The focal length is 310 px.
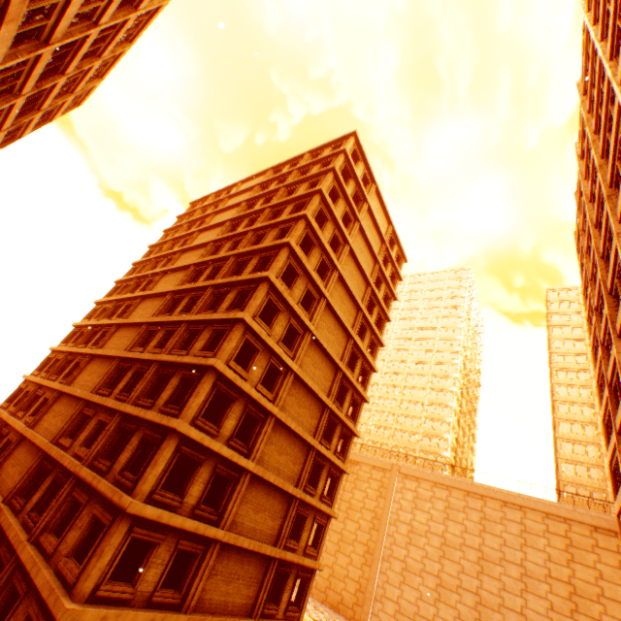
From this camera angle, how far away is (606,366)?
19.8 meters

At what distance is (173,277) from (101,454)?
15530 mm

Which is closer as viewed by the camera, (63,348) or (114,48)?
(114,48)

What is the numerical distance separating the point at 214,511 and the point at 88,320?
82.1ft

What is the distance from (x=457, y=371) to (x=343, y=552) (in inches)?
1453

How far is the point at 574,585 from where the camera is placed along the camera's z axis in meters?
30.6

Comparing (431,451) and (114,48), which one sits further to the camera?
(431,451)

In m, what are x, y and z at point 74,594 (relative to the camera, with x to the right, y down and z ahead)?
(-7.93, 9.53, 10.42)

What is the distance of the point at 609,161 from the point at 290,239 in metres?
17.0

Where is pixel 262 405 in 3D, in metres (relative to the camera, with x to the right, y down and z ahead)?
(-2.63, 5.19, 17.03)

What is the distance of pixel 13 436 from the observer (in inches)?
837

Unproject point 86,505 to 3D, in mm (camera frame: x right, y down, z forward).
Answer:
(-9488, 8253, 13172)

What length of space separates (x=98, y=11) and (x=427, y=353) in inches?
2621

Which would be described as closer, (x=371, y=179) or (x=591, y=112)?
(x=591, y=112)

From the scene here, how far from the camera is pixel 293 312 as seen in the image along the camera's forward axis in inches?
784

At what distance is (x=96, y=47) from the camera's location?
1827 centimetres

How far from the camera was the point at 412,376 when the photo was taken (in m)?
64.4

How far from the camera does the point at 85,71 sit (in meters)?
20.7

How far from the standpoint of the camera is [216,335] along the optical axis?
17594 millimetres

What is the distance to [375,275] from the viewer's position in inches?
1167

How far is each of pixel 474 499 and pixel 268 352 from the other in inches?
1476

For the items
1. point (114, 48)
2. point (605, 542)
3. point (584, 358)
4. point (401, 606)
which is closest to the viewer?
point (114, 48)

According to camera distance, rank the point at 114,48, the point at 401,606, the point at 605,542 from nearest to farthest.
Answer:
the point at 114,48 → the point at 605,542 → the point at 401,606
